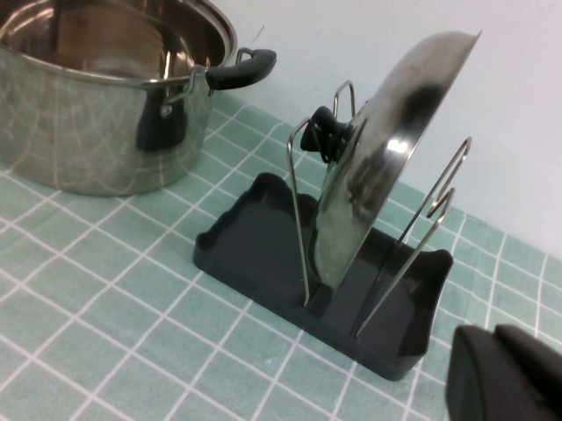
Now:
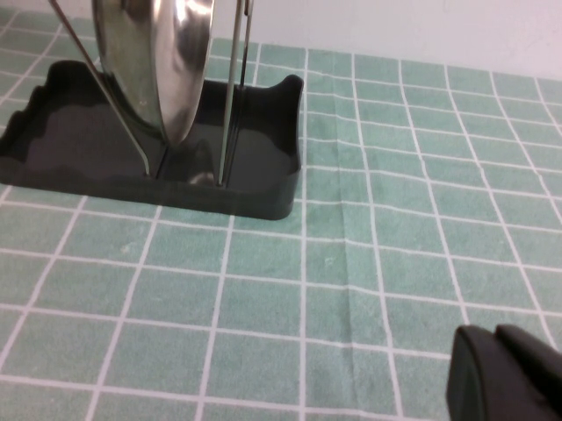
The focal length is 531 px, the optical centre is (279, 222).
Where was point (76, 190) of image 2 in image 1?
[247, 293]
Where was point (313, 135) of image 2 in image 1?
[444, 306]
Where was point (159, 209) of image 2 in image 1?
[301, 333]
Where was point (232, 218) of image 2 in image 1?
[354, 364]
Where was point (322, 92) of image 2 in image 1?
[466, 263]
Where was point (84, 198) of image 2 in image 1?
[250, 302]
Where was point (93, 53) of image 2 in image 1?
[290, 163]
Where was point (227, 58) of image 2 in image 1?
[394, 201]
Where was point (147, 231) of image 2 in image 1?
[287, 351]
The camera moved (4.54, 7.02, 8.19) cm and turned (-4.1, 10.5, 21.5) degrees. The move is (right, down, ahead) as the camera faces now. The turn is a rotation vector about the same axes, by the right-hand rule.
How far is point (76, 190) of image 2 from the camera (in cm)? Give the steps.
In image 1: (247, 293)
Lens distortion: small
Without the rotation = (247, 293) rotated by (4.1, -10.5, -21.5) degrees = (172, 282)
Parallax in x = 172 - 76 = 96 px
Pixels from centre = 172 - 279 = -107 px
Depth = (focal length * move right - pixels from centre * move ahead) / parallax = (531 * 4.54 - (-107) * 8.19) / 96 = (2410.74 - (-876.33)) / 96 = 3287.07 / 96 = 34.2 cm
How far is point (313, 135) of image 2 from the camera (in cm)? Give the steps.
In image 1: (444, 306)
Lens distortion: small
Without the rotation = (444, 306) rotated by (4.1, -10.5, -21.5) degrees = (355, 220)
Parallax in y = 220 - 135 = 85 px
Pixels from centre = 220 - 222 = -2 px
Depth = (focal length * move down - pixels from centre * move ahead) / parallax = (531 * 7.02 - (-2) * 8.19) / 85 = (3727.62 - (-16.38)) / 85 = 3744 / 85 = 44.0 cm
